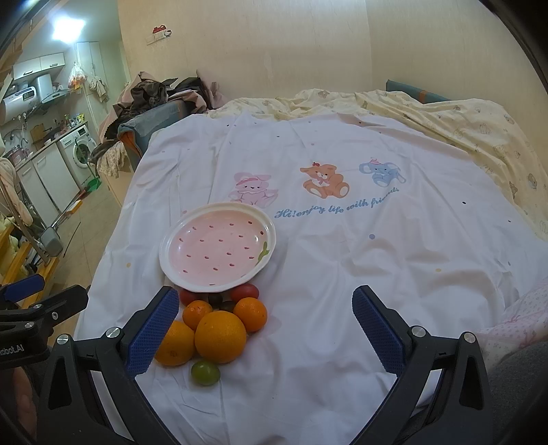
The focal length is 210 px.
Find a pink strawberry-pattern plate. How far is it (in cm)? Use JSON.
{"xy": [191, 277], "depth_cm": 30.7}
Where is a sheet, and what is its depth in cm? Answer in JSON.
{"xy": [343, 257], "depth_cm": 30.8}
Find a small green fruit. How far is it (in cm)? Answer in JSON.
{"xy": [204, 372], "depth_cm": 17.7}
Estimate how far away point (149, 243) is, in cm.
35.8
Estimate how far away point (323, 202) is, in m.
0.41
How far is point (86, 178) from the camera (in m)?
1.94
